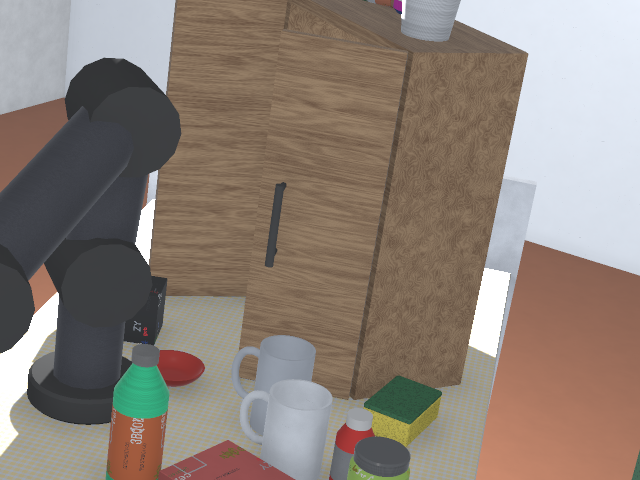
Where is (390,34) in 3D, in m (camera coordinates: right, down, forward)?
(0.089, -0.260, 1.637)

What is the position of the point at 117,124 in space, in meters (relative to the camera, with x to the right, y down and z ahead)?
(-0.226, -0.129, 1.448)

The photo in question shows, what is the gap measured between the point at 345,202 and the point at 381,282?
122mm

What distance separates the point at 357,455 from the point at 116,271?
1.247ft

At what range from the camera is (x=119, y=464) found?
1.441m

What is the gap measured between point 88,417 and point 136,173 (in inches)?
12.34

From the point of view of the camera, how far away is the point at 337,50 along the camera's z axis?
1566mm

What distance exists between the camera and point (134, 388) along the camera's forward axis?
1.412 m

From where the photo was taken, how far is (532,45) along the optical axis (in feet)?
13.827

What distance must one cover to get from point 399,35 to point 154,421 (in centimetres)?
58.0

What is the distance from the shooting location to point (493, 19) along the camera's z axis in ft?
13.953

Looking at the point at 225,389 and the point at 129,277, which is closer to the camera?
the point at 129,277

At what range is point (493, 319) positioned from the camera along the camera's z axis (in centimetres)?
204.6

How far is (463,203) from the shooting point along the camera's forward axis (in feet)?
5.552

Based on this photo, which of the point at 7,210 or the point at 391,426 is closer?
the point at 7,210

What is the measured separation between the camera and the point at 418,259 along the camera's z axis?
5.553 ft
